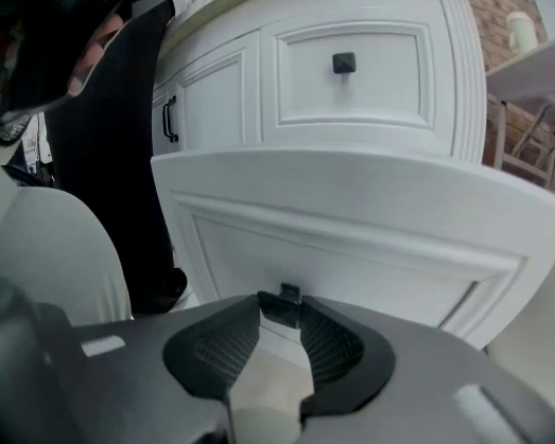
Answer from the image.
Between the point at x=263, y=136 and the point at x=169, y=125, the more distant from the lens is the point at x=169, y=125.
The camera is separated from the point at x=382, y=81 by 13.4 centimeters.
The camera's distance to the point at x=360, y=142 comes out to 17.8 centimeters.
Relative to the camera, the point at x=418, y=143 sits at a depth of 14.2 centimeters.
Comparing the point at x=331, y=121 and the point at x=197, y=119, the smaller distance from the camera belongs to the point at x=331, y=121.
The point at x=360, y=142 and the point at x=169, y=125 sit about 48.1 centimeters from each other.
